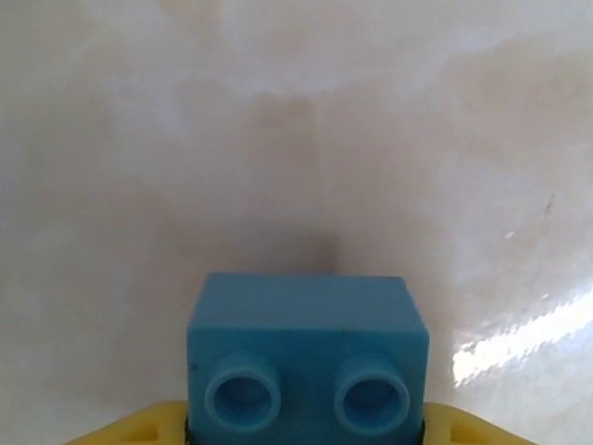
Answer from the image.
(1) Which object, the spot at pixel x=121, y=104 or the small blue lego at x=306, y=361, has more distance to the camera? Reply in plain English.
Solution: For the spot at pixel x=121, y=104 versus the small blue lego at x=306, y=361, the deeper object is the spot at pixel x=121, y=104.
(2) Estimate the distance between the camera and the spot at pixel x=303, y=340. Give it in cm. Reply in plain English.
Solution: The camera is separated from the spot at pixel x=303, y=340 by 7.7cm.
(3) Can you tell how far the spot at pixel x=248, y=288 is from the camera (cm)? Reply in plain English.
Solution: The z-distance from the camera to the spot at pixel x=248, y=288 is 9.1cm.
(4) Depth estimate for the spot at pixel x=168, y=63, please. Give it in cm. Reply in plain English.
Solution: The range from the camera to the spot at pixel x=168, y=63 is 10.2cm.
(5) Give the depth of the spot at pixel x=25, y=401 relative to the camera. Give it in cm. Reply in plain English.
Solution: The spot at pixel x=25, y=401 is at a depth of 11.5cm.
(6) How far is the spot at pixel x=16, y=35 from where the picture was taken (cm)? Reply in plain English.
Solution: The distance from the camera to the spot at pixel x=16, y=35 is 10.2cm.
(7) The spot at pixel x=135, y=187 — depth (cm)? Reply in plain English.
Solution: From the lens, the spot at pixel x=135, y=187 is about 10.7cm away.
